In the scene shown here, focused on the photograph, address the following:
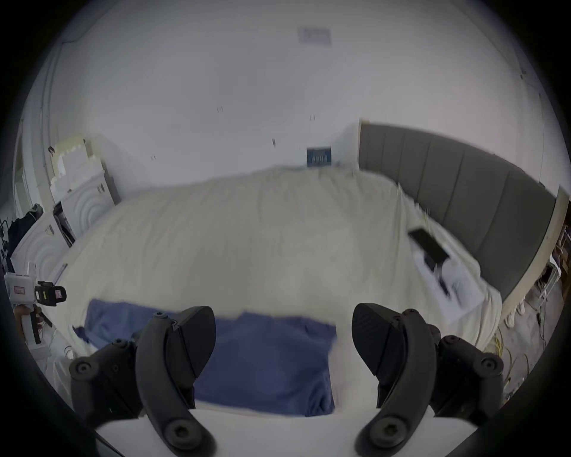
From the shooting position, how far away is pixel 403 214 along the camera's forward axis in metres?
0.487

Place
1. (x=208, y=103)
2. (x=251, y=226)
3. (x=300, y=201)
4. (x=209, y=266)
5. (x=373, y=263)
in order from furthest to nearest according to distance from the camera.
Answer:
(x=208, y=103) → (x=300, y=201) → (x=251, y=226) → (x=209, y=266) → (x=373, y=263)

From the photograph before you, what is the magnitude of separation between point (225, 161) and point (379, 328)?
49.50 inches

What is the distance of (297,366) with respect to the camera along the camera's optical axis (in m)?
0.211

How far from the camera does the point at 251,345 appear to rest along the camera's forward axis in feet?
0.804

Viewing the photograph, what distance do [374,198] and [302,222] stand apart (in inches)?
13.06

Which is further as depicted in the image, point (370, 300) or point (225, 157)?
point (225, 157)

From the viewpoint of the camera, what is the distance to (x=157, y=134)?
909 mm

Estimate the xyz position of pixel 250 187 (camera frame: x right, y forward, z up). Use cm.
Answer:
(-17.6, 81.7, 20.8)

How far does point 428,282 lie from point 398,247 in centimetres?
12.9

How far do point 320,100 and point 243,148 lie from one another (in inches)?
24.68

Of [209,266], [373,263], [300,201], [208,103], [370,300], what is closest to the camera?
[370,300]

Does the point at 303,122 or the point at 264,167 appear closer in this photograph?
the point at 303,122

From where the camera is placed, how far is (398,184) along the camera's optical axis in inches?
24.80

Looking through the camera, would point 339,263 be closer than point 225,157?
Yes

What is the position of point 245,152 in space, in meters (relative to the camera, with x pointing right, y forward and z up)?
(-0.282, 1.081, 0.530)

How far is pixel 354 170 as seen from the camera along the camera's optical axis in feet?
2.879

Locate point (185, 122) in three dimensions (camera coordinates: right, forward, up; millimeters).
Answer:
(-714, 902, 755)

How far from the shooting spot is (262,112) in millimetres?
934

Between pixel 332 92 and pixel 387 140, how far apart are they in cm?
55.6

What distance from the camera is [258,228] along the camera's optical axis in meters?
0.517

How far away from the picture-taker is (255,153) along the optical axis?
1089mm

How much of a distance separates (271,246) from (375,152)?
0.789 meters
